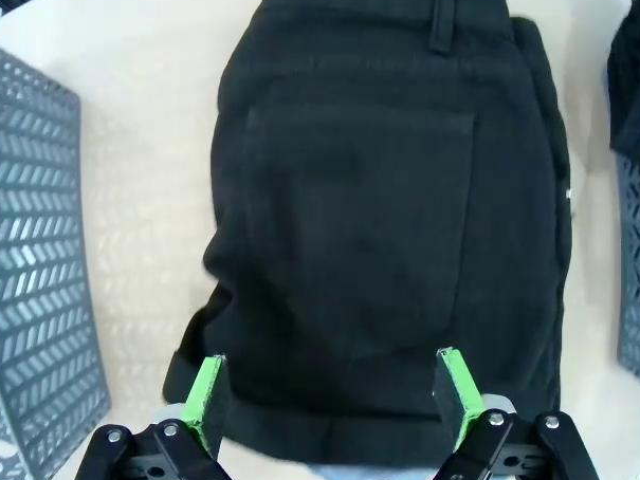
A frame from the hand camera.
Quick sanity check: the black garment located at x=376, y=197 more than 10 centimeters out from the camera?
yes
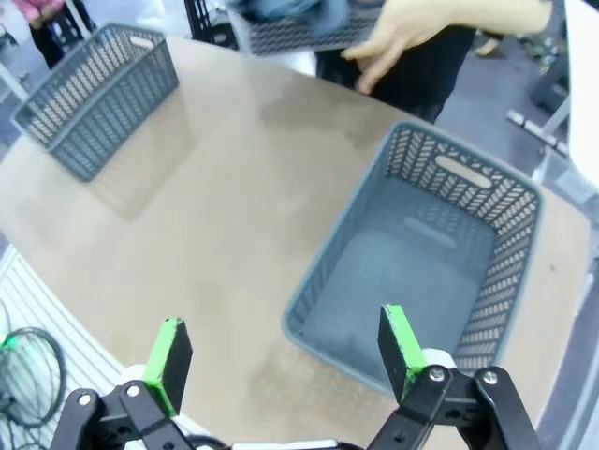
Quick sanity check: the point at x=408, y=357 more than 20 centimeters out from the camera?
no
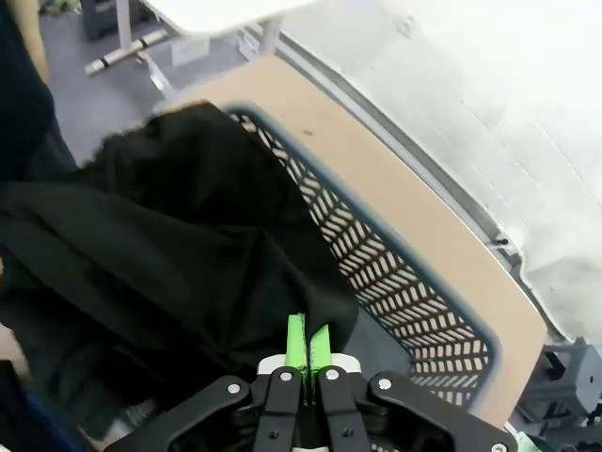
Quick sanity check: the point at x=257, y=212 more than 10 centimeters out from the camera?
yes
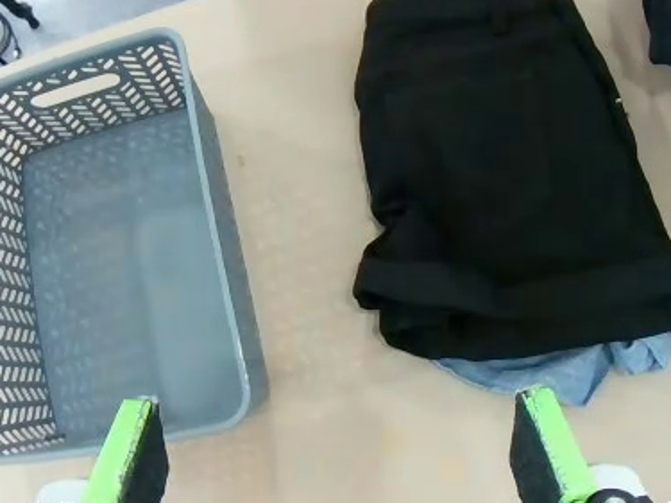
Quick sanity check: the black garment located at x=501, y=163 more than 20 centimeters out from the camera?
yes
